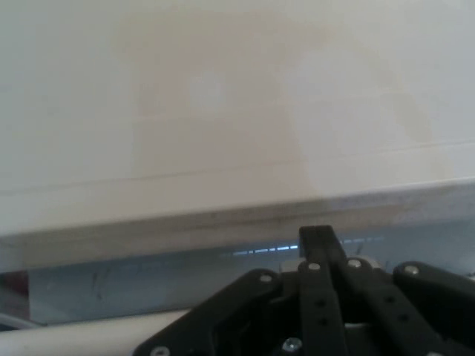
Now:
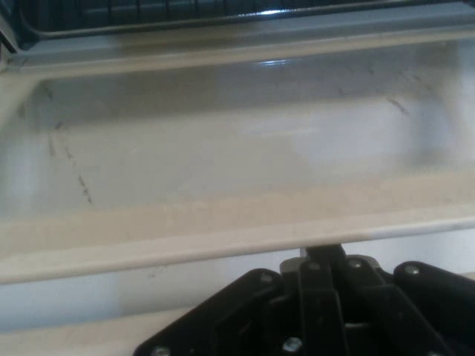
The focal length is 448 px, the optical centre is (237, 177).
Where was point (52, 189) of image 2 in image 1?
out of view
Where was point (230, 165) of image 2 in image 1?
out of view
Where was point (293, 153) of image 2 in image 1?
out of view
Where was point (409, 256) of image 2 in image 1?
out of view
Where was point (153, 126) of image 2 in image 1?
out of view
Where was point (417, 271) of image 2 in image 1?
on the gripper
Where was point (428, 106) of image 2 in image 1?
out of view
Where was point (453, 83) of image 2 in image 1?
hidden
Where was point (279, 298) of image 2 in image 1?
moved
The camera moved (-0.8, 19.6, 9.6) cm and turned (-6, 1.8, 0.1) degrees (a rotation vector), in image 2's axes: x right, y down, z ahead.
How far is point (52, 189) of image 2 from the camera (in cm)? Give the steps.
In image 1: out of view, so can't triangulate
Depth ≈ 36.1 cm
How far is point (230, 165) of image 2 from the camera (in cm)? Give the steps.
In image 1: out of view, so can't triangulate
Depth ≈ 36.8 cm
